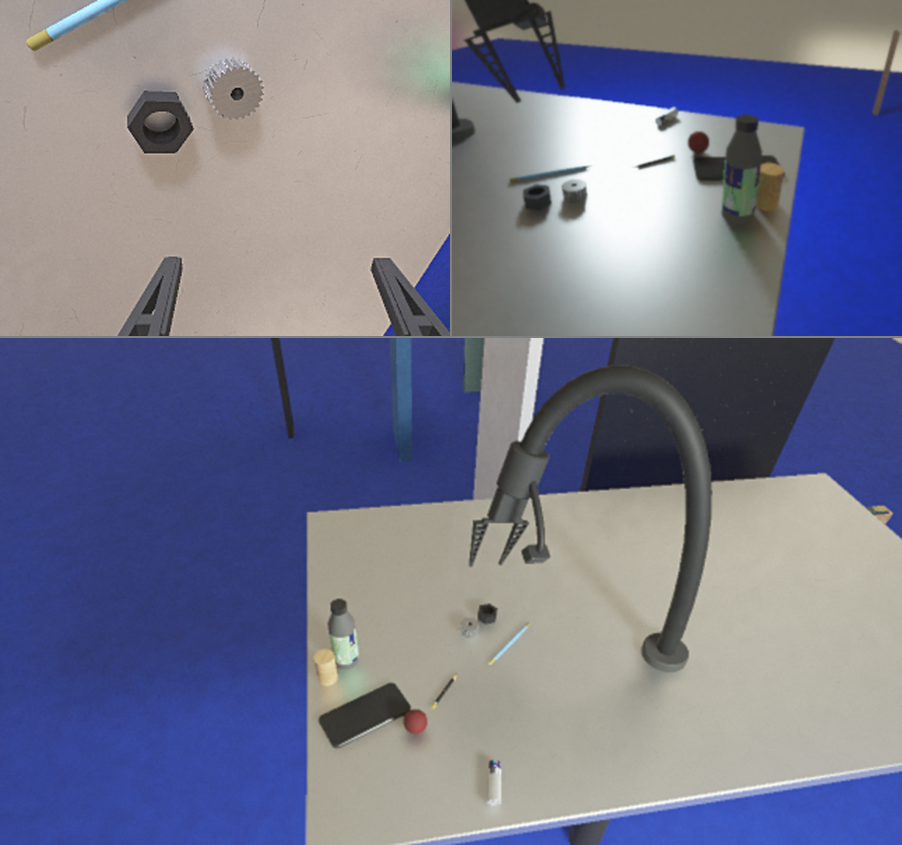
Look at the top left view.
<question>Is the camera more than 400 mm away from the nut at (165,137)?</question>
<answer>No.</answer>
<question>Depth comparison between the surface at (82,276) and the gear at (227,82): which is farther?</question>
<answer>The surface at (82,276).</answer>
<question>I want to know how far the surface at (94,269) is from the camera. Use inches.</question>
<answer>12.5 in.</answer>
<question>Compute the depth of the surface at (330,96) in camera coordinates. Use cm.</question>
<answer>28.3 cm.</answer>
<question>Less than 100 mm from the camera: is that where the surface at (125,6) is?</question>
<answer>No.</answer>
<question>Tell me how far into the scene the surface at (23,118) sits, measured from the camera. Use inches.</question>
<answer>9.3 in.</answer>
